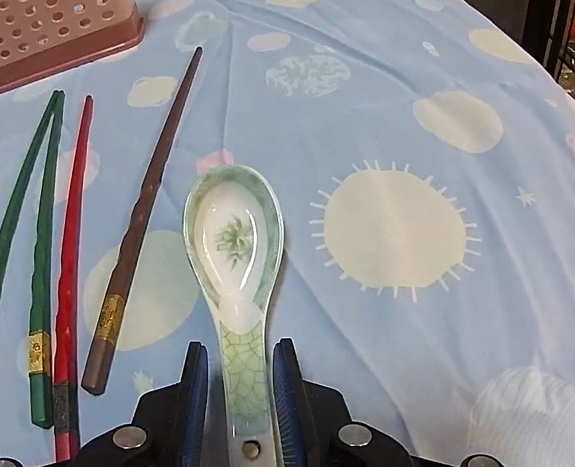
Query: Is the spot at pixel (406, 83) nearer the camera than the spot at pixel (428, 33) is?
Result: Yes
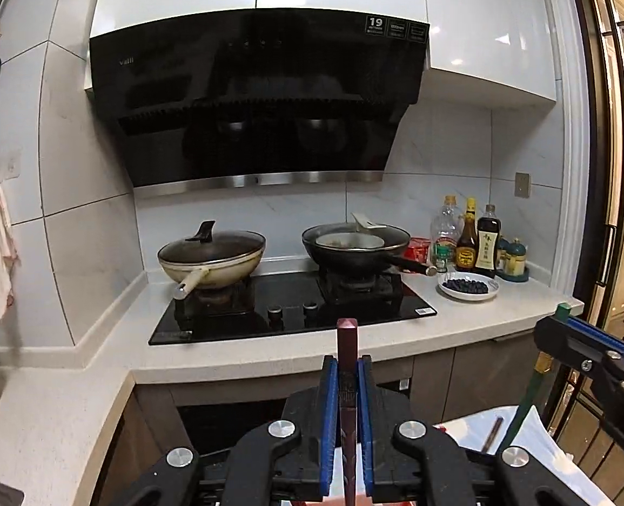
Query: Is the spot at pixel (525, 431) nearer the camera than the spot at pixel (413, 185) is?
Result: Yes
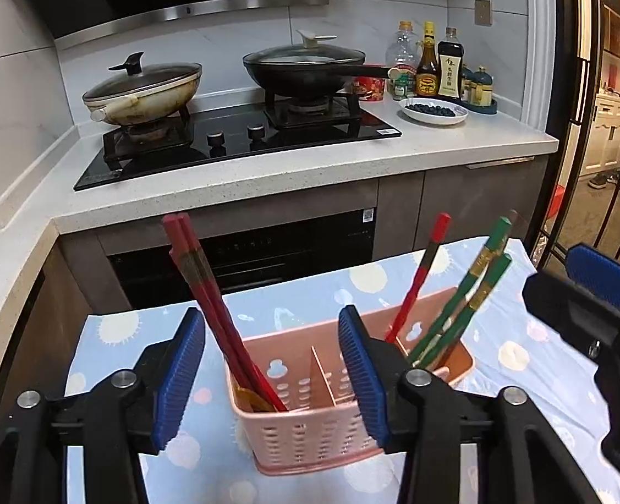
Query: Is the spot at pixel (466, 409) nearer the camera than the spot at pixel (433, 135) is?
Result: Yes
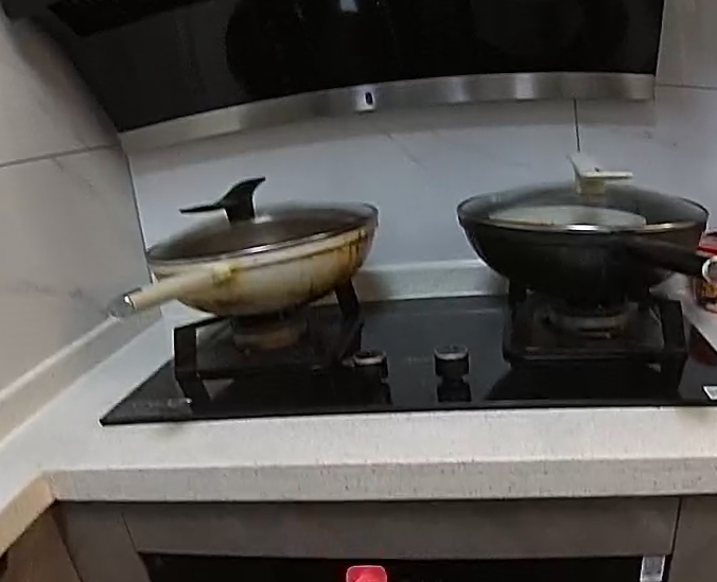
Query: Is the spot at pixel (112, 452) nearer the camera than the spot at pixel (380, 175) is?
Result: Yes
